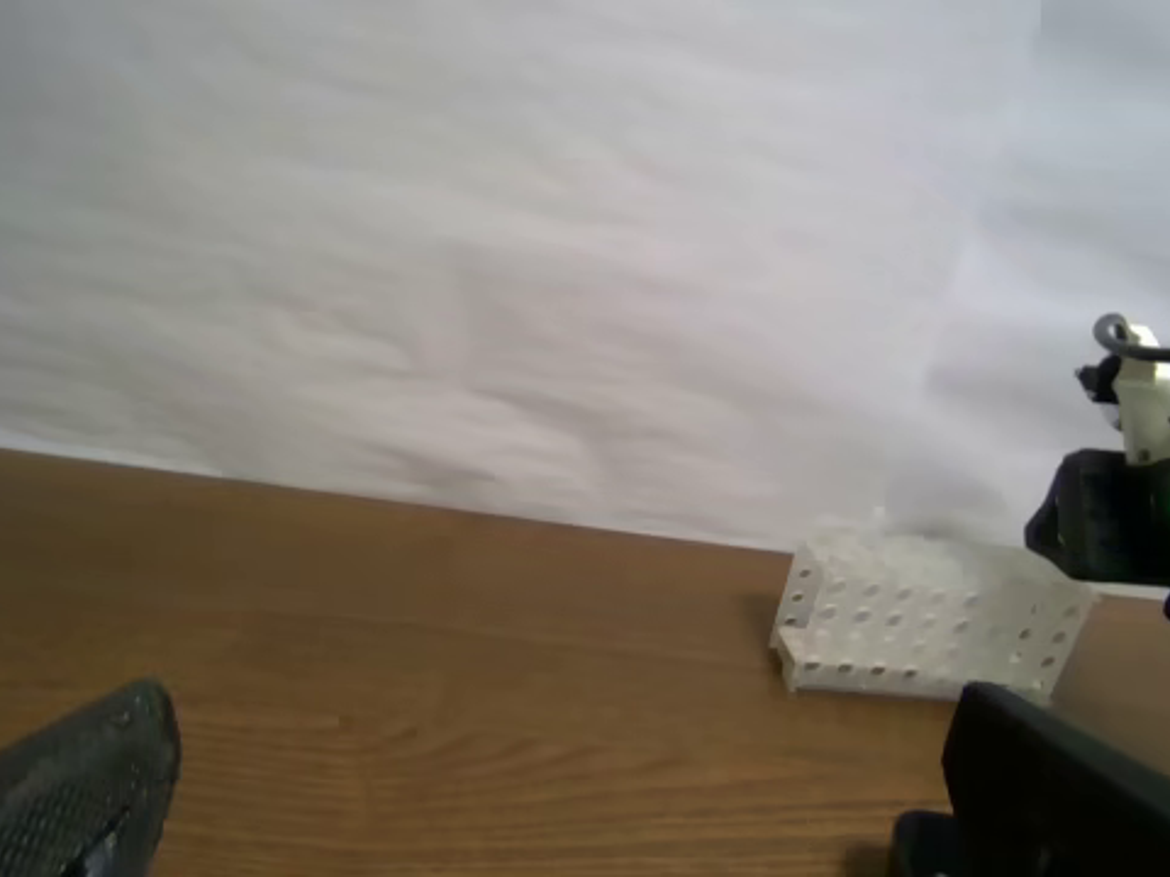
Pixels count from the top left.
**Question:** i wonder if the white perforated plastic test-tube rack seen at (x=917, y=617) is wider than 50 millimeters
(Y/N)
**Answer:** Y

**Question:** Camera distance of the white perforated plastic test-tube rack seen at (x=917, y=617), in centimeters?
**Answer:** approximately 50 centimeters

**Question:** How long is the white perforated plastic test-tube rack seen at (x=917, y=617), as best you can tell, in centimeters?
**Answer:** approximately 19 centimeters

